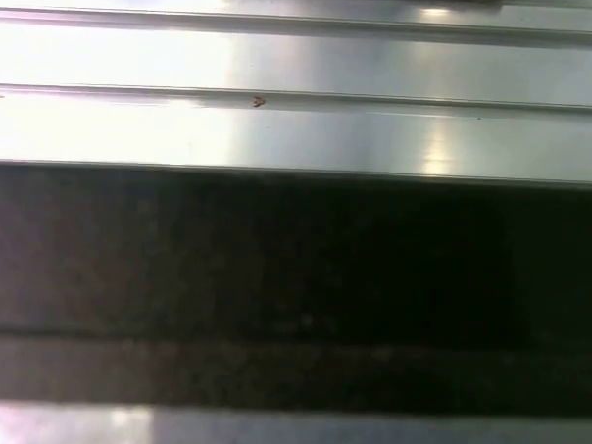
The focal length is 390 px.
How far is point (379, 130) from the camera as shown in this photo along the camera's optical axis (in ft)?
0.66

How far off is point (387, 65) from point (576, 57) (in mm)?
100

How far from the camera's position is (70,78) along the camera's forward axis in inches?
7.71

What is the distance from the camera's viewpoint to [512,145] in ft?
0.66

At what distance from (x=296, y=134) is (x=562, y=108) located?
0.455ft

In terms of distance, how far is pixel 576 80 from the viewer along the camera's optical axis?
0.20m

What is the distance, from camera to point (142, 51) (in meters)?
0.20

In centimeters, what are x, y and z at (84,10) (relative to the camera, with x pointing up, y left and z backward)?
(10.8, 10.8, -19.8)

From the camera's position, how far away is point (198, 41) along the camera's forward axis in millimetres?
199

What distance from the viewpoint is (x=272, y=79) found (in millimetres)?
200

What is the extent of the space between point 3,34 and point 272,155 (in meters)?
0.15

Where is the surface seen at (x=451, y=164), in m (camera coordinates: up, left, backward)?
(0.030, -0.080, -0.200)

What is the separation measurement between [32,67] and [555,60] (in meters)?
0.27

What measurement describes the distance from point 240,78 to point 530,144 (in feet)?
0.50

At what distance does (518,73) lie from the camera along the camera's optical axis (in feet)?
0.67

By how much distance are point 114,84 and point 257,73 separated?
7.3 cm

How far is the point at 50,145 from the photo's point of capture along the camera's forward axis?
0.19m

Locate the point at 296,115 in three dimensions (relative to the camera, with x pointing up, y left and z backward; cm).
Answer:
(5.5, 0.0, -20.2)
